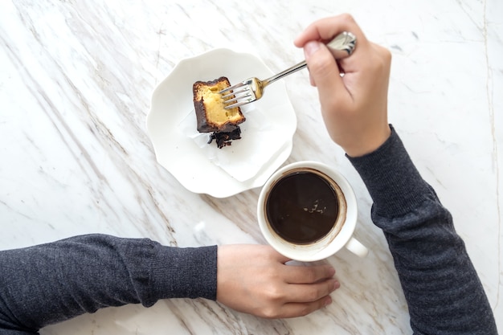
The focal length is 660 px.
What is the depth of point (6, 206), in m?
0.723
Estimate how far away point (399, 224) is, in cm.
64.4
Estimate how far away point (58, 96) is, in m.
0.728
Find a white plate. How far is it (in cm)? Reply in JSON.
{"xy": [206, 157], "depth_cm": 71.2}
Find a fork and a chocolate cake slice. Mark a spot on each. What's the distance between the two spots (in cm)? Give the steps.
Fork: pixel (258, 86), depth: about 67.3 cm
Chocolate cake slice: pixel (216, 112), depth: about 69.3 cm
Offset across the image: about 5.0 cm
Depth offset = 69.3 - 67.3 = 2.0 cm
Distance = sqrt(offset across the image^2 + depth offset^2) = sqrt(5.0^2 + 2.0^2) = 5.4 cm
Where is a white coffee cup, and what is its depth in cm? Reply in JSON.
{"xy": [332, 236], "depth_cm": 67.2}
